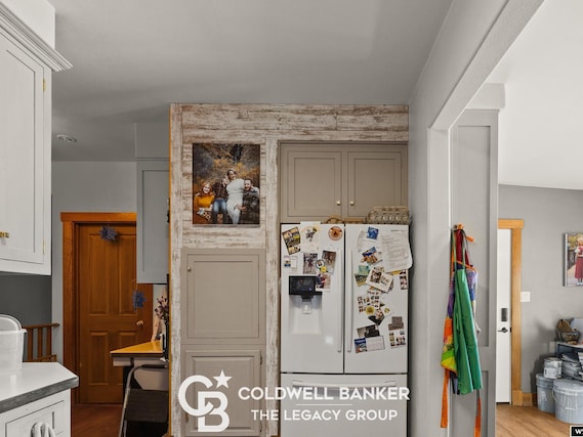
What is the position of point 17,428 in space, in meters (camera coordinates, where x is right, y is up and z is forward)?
(-1.00, -0.76, 2.40)

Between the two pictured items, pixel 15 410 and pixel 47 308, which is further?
pixel 47 308

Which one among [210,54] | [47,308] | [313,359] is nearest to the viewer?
[210,54]

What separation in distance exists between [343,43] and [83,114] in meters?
2.52

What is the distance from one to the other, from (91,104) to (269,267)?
1.81 m

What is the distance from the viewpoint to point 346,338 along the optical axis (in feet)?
14.8

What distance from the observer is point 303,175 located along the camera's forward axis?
16.2 feet

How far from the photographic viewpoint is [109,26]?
333cm

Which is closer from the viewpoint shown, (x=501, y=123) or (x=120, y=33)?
(x=120, y=33)

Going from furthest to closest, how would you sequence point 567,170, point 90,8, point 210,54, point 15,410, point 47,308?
point 47,308 → point 567,170 → point 210,54 → point 90,8 → point 15,410

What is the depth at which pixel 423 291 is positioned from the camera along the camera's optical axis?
4180mm

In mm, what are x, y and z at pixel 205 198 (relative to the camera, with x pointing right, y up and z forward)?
(-634, 151, 4854)

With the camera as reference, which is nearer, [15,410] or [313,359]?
[15,410]

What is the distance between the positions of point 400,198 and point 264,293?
48.4 inches

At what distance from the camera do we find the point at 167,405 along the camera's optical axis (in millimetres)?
5027

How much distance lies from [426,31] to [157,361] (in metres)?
3.37

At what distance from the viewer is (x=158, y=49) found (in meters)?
3.69

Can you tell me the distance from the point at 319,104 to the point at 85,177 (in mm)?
3363

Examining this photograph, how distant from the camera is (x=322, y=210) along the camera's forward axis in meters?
4.92

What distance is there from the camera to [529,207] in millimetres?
7571

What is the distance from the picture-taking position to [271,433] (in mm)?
4774

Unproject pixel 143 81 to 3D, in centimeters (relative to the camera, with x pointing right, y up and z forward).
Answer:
(-96, 89, 429)

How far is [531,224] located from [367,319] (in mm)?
3823
